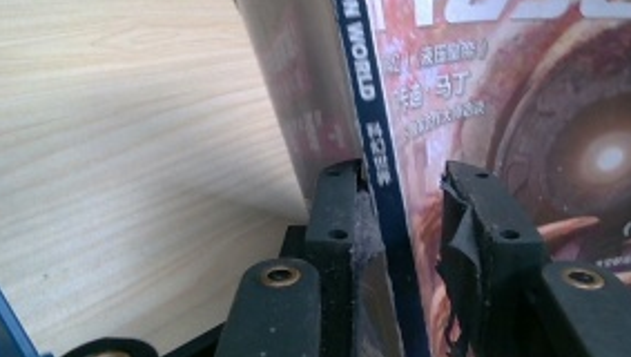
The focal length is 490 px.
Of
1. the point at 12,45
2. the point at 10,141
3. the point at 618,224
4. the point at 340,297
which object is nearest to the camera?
the point at 340,297

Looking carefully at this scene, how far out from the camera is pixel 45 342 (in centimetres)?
19.6

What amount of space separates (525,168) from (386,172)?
0.080m

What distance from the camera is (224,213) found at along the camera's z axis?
270 mm

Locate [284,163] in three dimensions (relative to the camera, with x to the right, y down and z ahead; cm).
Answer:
(-1.9, -0.9, 31.4)

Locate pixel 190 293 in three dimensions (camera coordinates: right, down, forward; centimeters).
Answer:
(-5.7, 5.3, 23.2)

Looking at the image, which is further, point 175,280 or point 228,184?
point 228,184

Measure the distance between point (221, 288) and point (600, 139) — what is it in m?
0.177

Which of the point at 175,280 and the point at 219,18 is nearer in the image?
the point at 175,280

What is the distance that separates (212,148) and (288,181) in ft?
0.163

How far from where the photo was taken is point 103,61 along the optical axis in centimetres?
31.1

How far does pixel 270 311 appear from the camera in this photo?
61 mm

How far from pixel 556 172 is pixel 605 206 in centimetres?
3.4

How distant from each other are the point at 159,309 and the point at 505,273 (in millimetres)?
185

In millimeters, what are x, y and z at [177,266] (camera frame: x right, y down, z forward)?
(-65, 42, 238)

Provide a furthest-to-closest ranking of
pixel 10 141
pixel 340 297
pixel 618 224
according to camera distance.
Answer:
pixel 10 141, pixel 618 224, pixel 340 297

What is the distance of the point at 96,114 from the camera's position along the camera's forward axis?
0.921 feet

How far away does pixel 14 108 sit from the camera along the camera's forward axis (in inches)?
10.32

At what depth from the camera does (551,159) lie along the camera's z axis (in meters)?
0.150

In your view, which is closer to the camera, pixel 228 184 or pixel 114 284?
pixel 114 284

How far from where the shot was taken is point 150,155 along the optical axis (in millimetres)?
276

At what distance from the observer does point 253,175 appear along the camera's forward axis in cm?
29.7
